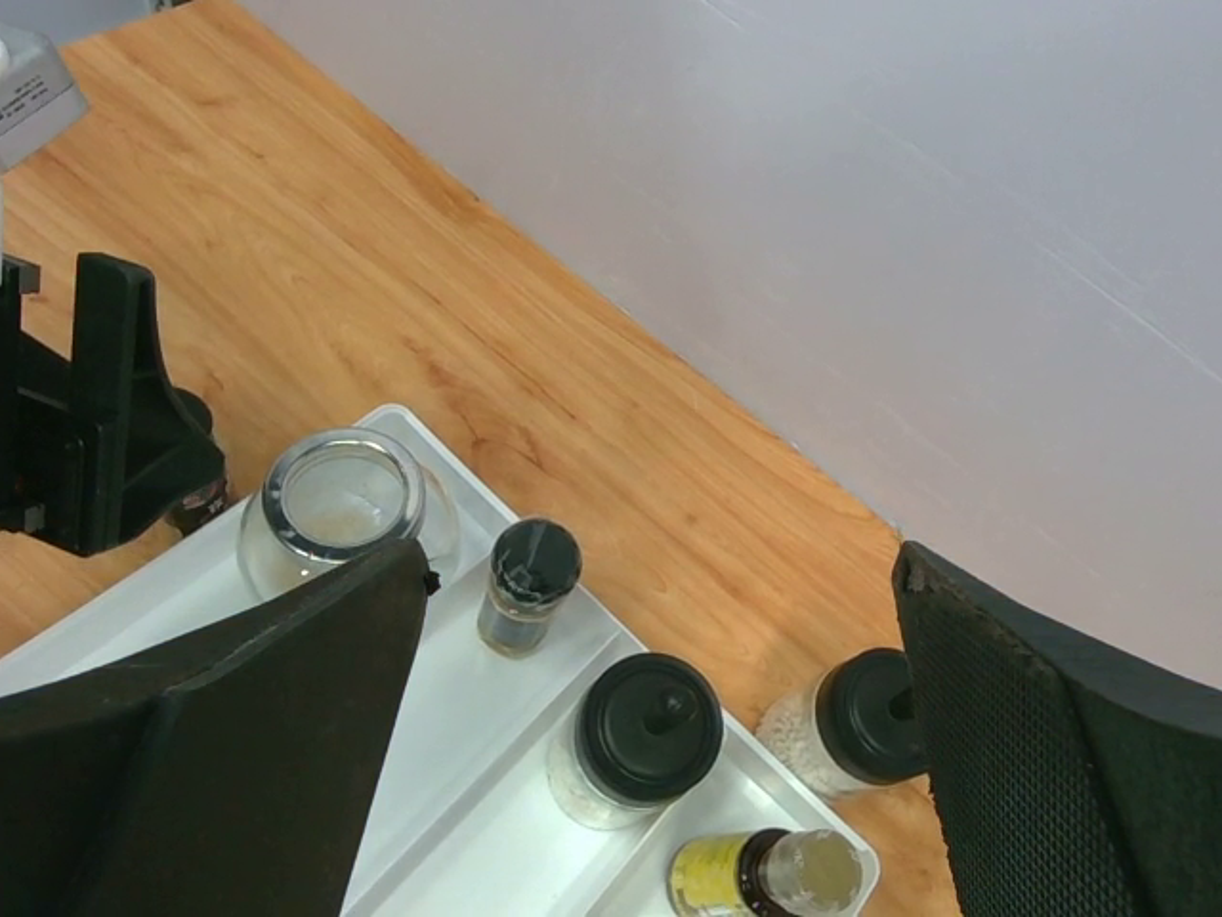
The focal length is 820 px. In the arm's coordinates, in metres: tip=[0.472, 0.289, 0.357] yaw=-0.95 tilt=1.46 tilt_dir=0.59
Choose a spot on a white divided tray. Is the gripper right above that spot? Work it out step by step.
White divided tray: at (474, 849)
Spot straight below the gripper: (480, 840)
Gap right in the image ≈ -0.002 m
Gap up in the image ≈ -0.005 m
Image right, in the arm's axes = (cos(yaw), sin(yaw)) = (cos(-0.95), sin(-0.95)) = (0.582, -0.813)
Image up, in the arm's axes = (-sin(yaw), cos(yaw)) = (0.813, 0.582)
Move = gap right × image right + gap up × image up = -0.002 × (0.582, -0.813) + (-0.005) × (0.813, 0.582) = (-0.005, -0.001) m
Goal = tip + move = (0.472, 0.289) + (-0.005, -0.001) = (0.467, 0.288) m
Distance to move = √((-0.005)² + (-0.001)²) = 0.005 m
Lined up (within 0.02 m)? 0.005 < 0.02, so yes
